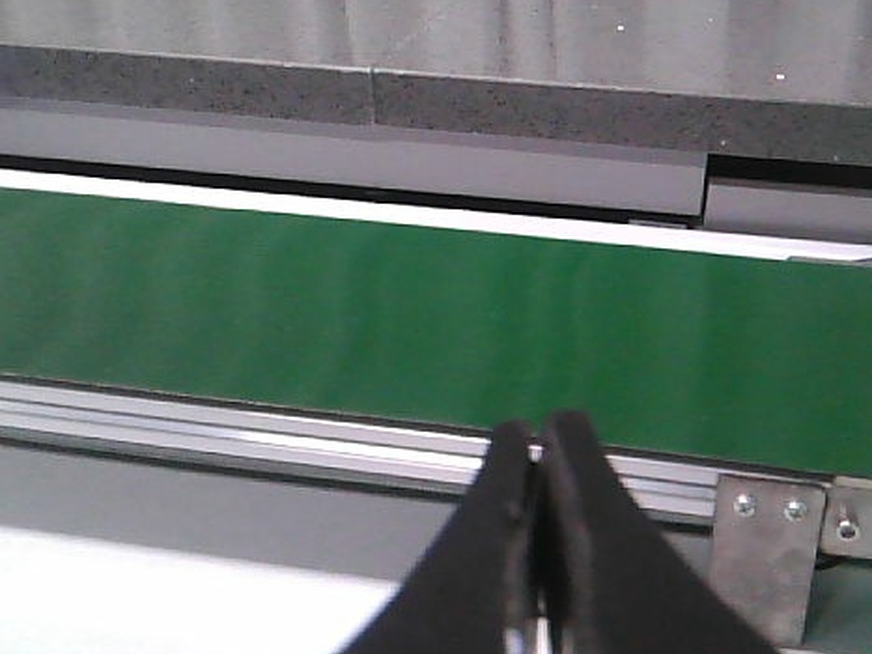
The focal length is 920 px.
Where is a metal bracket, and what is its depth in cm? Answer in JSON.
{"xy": [768, 520], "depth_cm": 29.5}
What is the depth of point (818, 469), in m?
0.292
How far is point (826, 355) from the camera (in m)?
0.353
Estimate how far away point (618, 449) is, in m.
0.302
